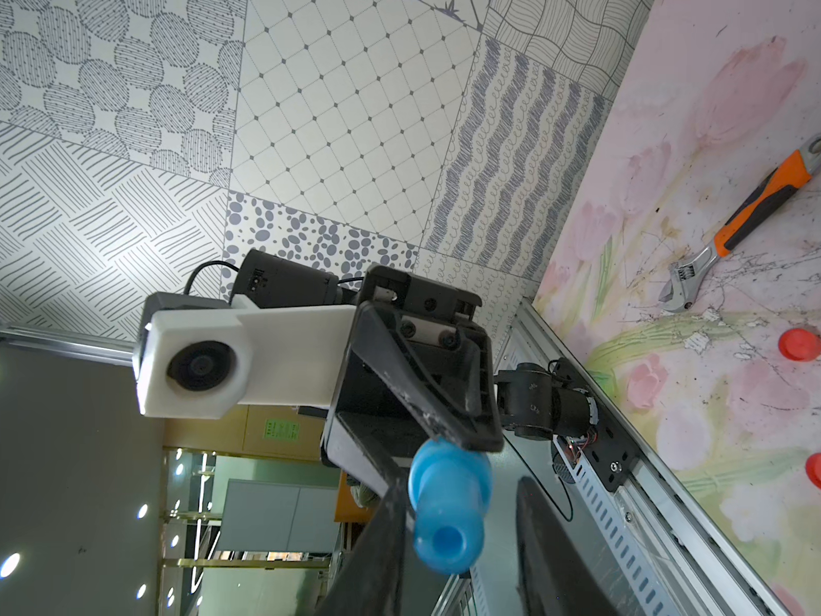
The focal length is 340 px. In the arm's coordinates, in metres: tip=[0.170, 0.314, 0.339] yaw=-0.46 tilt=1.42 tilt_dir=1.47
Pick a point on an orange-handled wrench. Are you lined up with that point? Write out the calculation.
Orange-handled wrench: pixel (751, 213)
Spot straight below the gripper: (458, 497)
Error right in the picture ~ 0.025 m
Error up in the picture ~ 0.262 m
Picture right, in the arm's axes = (cos(yaw), sin(yaw)) = (cos(-0.46), sin(-0.46)) = (0.896, -0.444)
Picture up, in the arm's axes = (-sin(yaw), cos(yaw)) = (0.444, 0.896)
Move = error right * picture right + error up * picture up = 0.025 * (0.896, -0.444) + 0.262 * (0.444, 0.896) = (0.139, 0.224) m
Goal = tip + move = (0.170, 0.314) + (0.139, 0.224) = (0.309, 0.538) m
Distance to move = sqrt(0.139**2 + 0.224**2) = 0.264 m
Lined up (within 0.02 m)? 0.264 >= 0.02, so no
